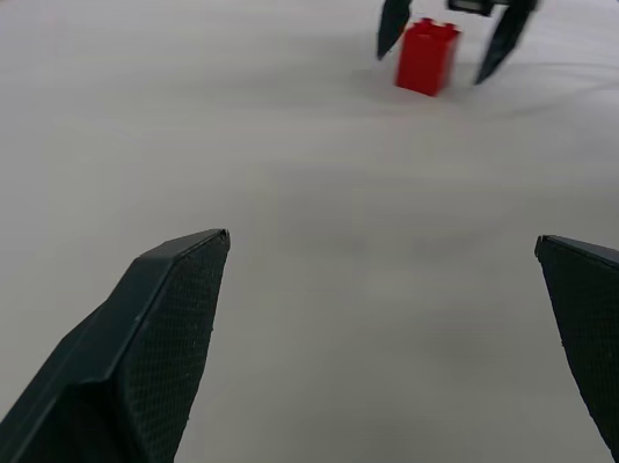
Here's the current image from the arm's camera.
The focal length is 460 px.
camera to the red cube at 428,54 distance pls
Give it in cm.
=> 30.2 cm
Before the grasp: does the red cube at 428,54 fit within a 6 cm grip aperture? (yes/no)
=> yes
